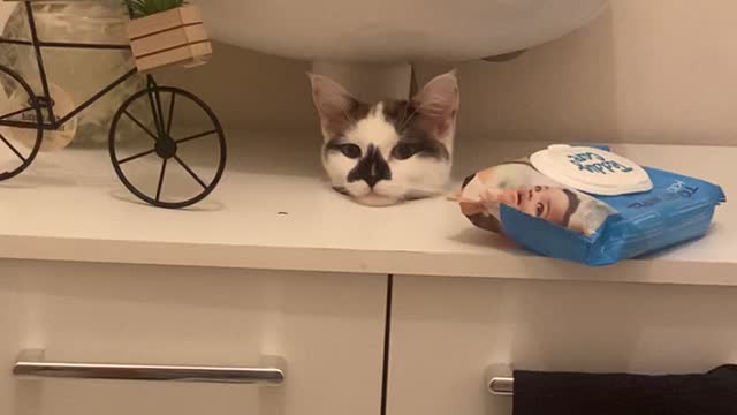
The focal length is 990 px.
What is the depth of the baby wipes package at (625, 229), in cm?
80.5
